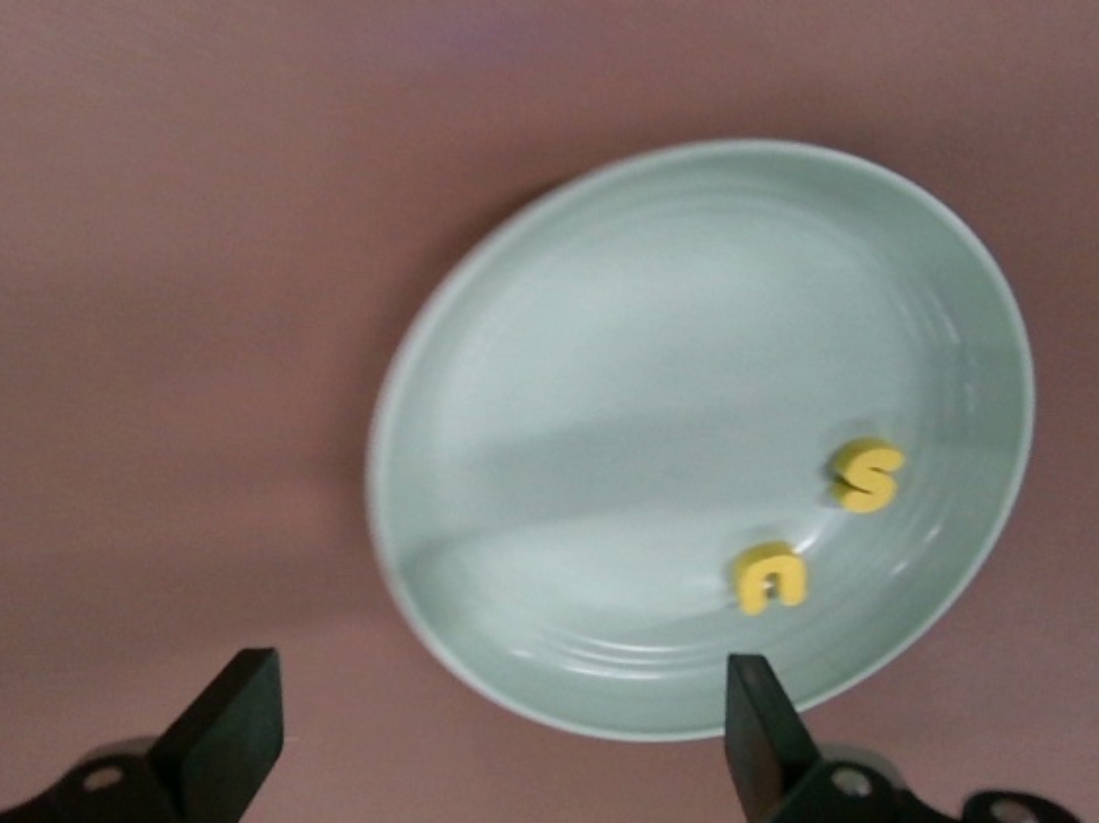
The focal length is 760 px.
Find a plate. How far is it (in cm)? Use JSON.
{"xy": [622, 399], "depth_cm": 23.2}
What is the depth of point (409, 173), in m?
0.202
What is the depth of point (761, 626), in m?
0.270
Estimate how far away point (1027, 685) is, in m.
0.311
